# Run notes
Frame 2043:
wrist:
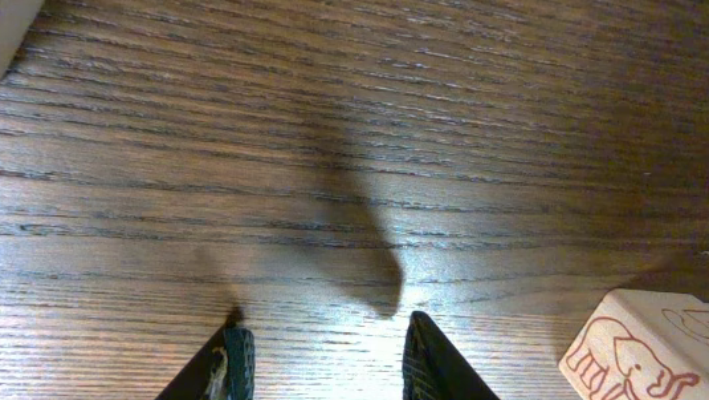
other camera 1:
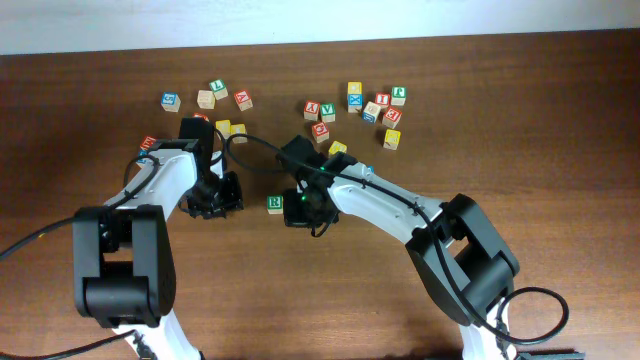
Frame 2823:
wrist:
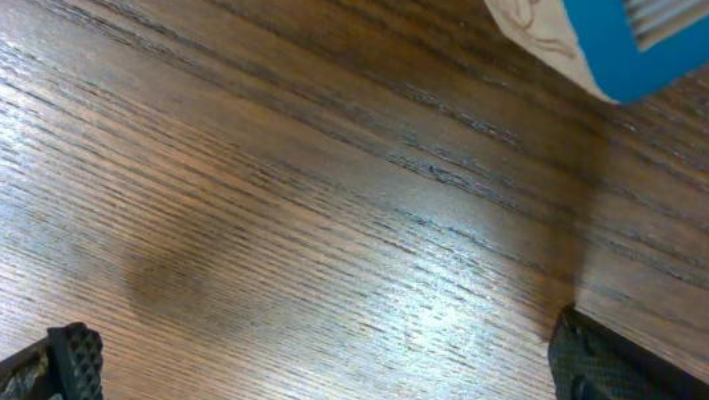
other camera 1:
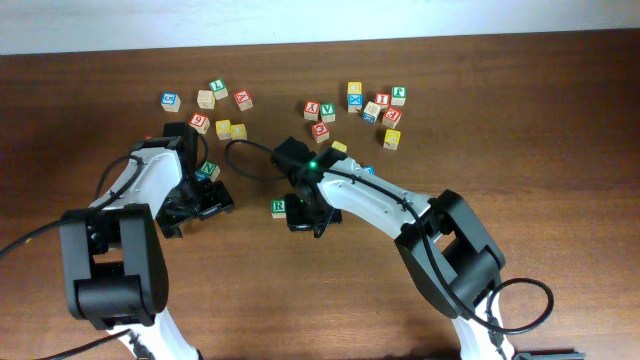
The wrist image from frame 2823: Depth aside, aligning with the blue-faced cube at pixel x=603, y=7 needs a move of 1 inch right and 3 inches up.
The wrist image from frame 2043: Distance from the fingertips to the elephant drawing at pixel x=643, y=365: 3 inches.
